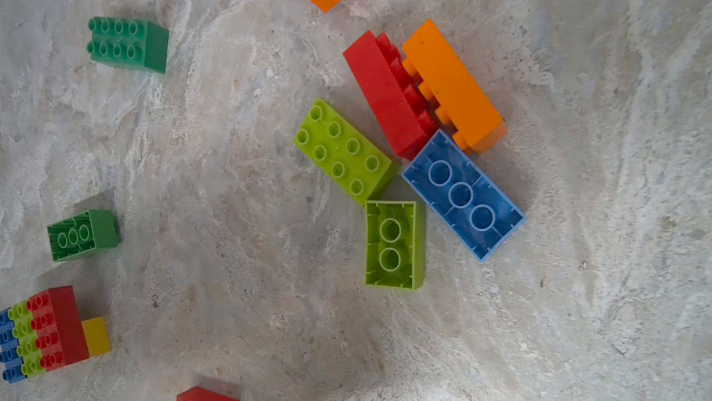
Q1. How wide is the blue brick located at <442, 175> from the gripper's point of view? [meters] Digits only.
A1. 0.032

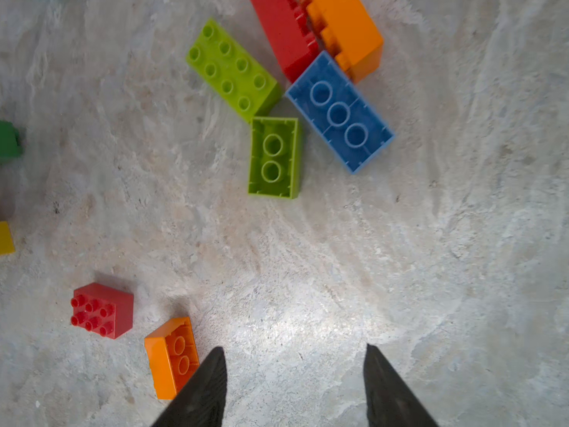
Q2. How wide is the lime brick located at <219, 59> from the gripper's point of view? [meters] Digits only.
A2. 0.031

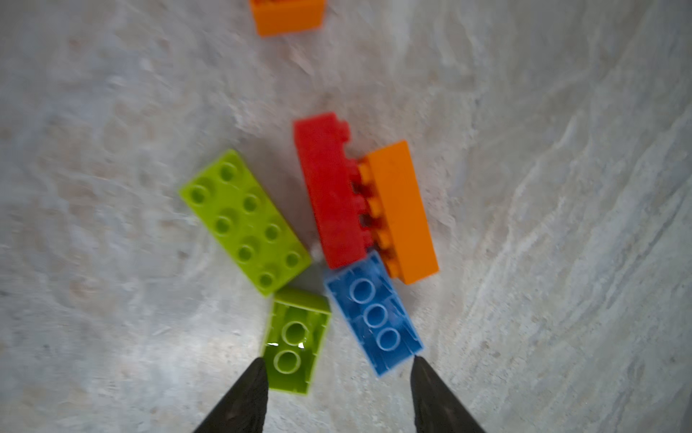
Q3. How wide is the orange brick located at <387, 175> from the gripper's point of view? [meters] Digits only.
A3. 0.025

